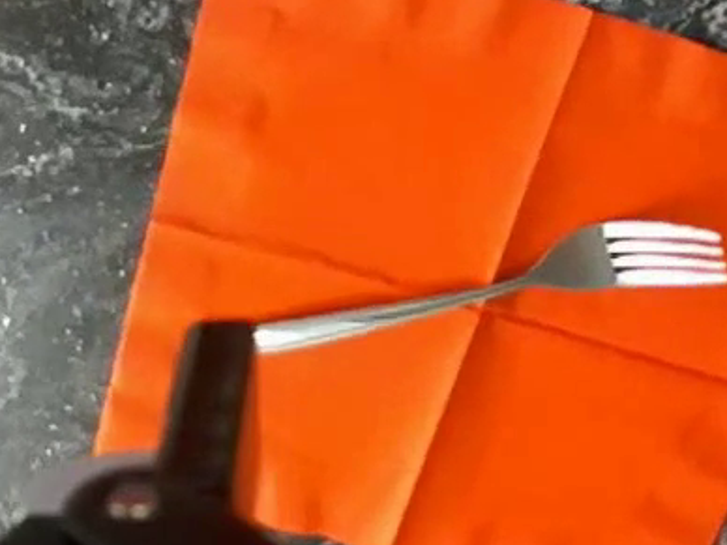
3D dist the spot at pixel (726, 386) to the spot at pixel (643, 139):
11 centimetres.
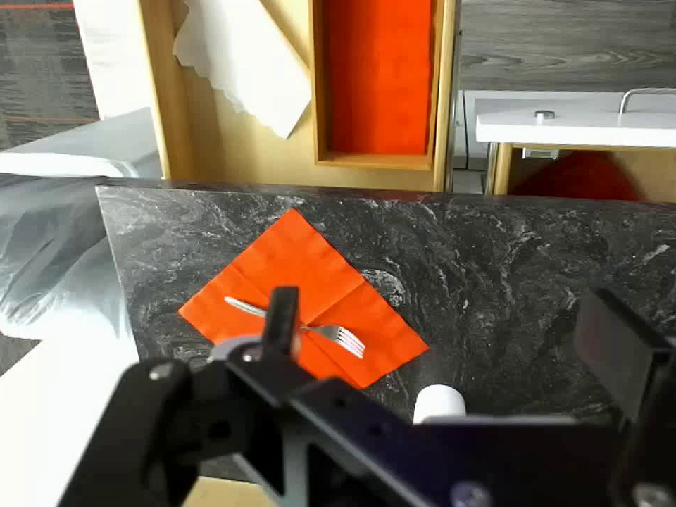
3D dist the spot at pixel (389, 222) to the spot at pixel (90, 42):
130 centimetres.
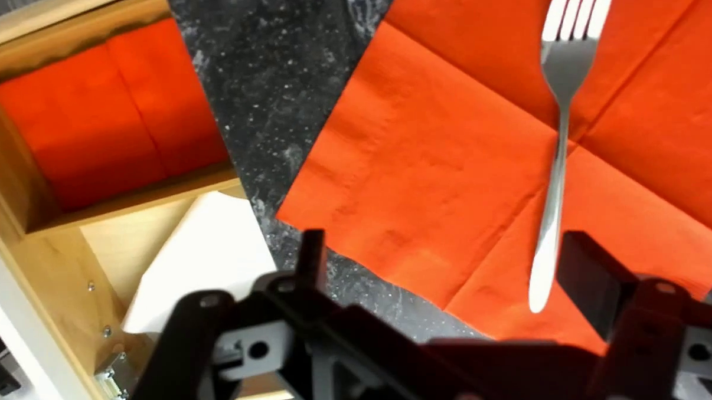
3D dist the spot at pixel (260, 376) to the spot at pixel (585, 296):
38 centimetres.
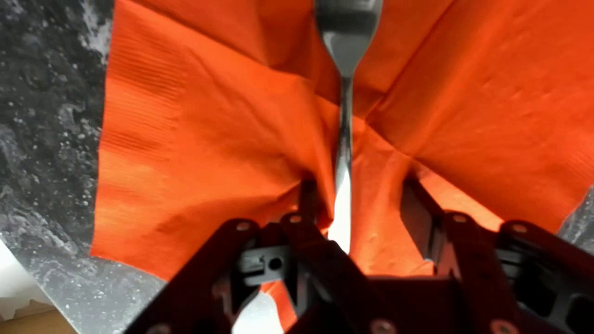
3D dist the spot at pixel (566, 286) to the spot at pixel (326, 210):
10 centimetres.
